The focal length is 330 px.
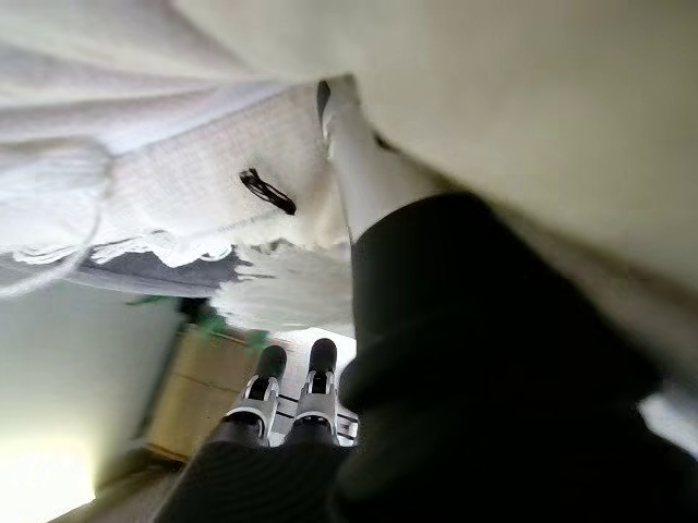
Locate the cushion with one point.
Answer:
[164, 163]

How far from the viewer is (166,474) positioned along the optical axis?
3.848 feet

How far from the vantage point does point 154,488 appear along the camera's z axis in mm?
1146
